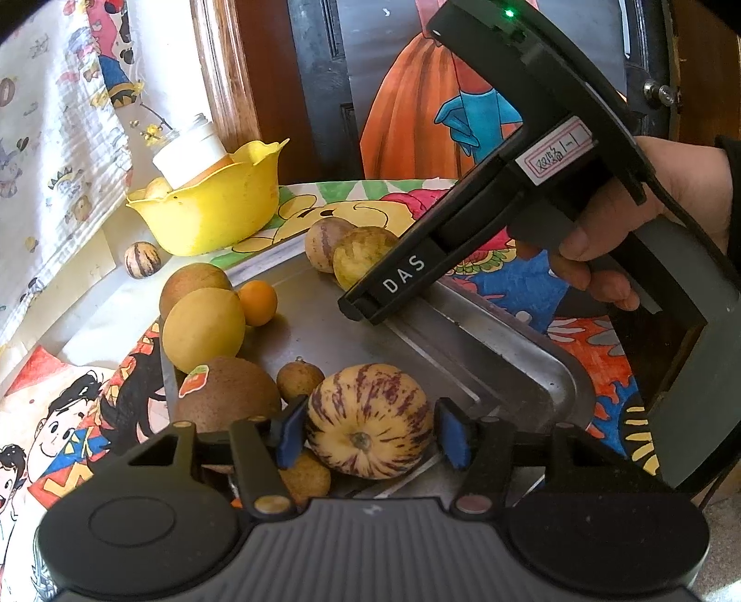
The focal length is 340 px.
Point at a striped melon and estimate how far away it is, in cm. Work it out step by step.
Location: (367, 419)
Edge pixels: (309, 421), (432, 421)
Size in the image = 432 − 309 = 123 px
Actual size ≈ 4.8 cm
Distance = focal length × actual size / size in the image = 340 × 4.8 / 123 = 13.3 cm
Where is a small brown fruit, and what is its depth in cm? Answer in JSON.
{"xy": [298, 379], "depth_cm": 17.6}
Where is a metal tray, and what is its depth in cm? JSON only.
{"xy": [518, 365], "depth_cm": 18.3}
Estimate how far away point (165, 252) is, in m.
0.394
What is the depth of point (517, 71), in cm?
7.9
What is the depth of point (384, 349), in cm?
21.2
